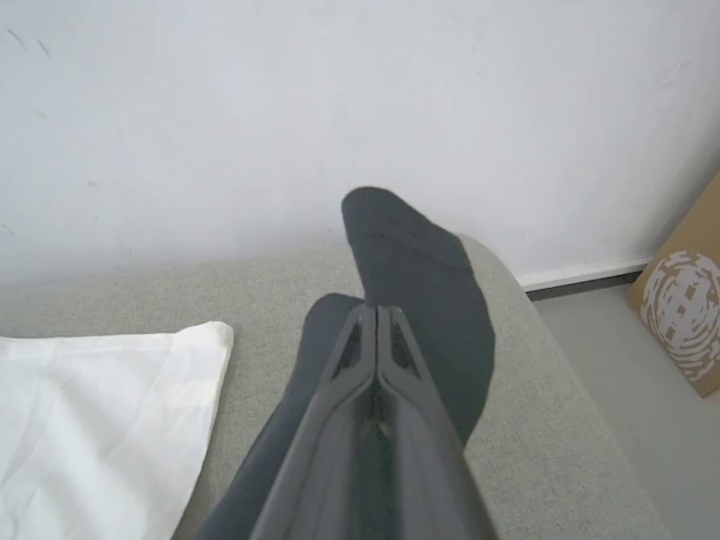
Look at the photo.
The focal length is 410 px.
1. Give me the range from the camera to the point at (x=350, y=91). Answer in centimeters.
45.0 cm
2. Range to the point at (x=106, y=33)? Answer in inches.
14.5 in
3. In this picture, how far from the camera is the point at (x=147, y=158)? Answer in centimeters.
46.8 cm
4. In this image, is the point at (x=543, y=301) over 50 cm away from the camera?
Yes
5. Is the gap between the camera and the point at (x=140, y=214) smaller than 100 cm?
Yes
